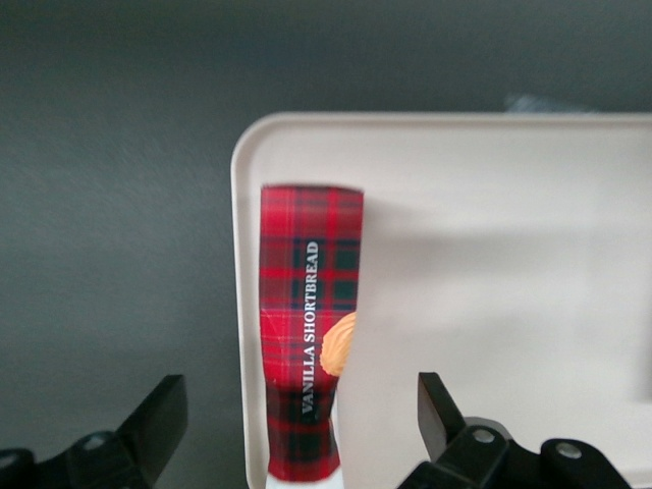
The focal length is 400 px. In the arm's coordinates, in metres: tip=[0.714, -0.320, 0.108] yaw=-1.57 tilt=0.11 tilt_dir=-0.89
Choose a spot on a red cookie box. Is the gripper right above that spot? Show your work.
Red cookie box: at (309, 315)
Where the gripper would land: (299, 376)
Gap right in the picture ≈ 0.004 m
Gap up in the picture ≈ 0.028 m
Picture right, in the arm's axes = (cos(yaw), sin(yaw)) = (cos(-1.57), sin(-1.57)) = (0.001, -1.000)
Picture up, in the arm's axes = (-sin(yaw), cos(yaw)) = (1.000, 0.001)
Move = gap right × picture right + gap up × picture up = 0.004 × (0.001, -1.000) + 0.028 × (1.000, 0.001) = (0.028, -0.004) m
Goal = tip + move = (0.714, -0.320) + (0.028, -0.004) = (0.742, -0.324) m
Length of the move = √(0.028² + (-0.004)²) = 0.028 m
Lined up (within 0.02 m)? 0.028 ≥ 0.02, so no
